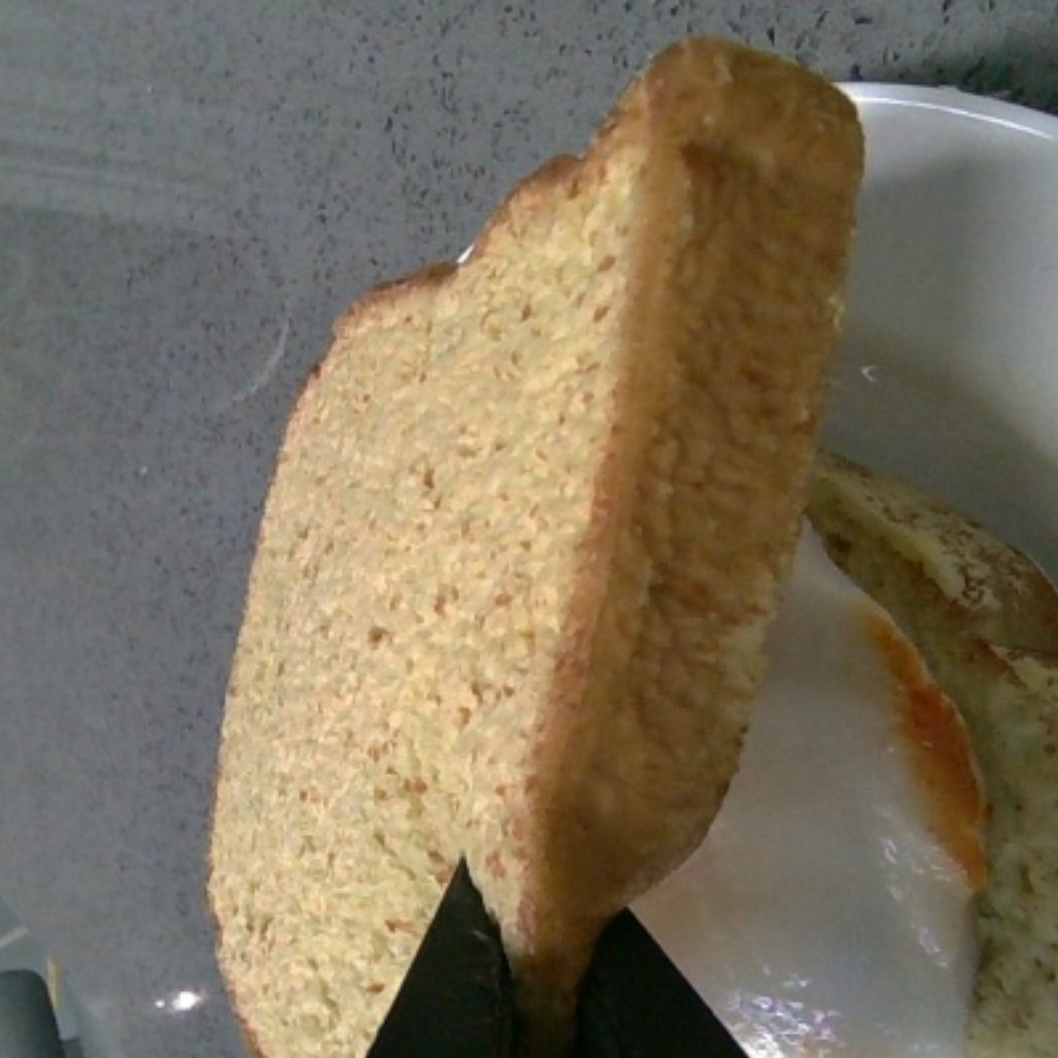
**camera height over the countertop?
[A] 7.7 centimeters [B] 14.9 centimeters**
[B] 14.9 centimeters

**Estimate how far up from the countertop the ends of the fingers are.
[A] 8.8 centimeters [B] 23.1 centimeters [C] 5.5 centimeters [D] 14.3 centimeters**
[A] 8.8 centimeters

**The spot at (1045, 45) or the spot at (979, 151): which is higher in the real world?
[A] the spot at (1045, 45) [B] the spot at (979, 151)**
[B] the spot at (979, 151)

